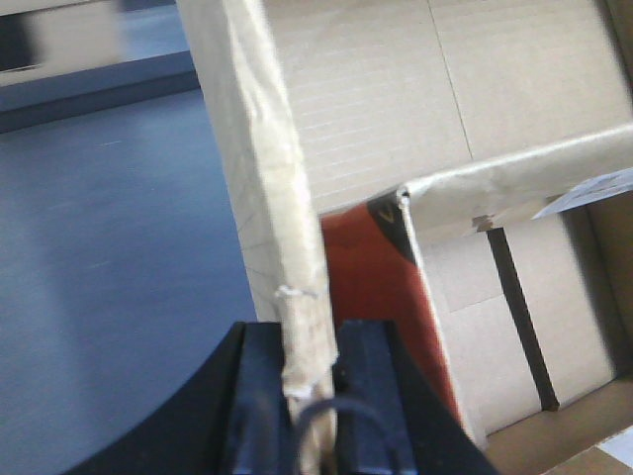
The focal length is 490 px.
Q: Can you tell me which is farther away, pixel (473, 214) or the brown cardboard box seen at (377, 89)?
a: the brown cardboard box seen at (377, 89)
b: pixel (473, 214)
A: a
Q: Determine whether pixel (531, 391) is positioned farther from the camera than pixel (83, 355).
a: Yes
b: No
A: b
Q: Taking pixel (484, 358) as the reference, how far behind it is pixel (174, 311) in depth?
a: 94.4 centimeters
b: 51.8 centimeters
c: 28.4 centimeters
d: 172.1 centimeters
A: c
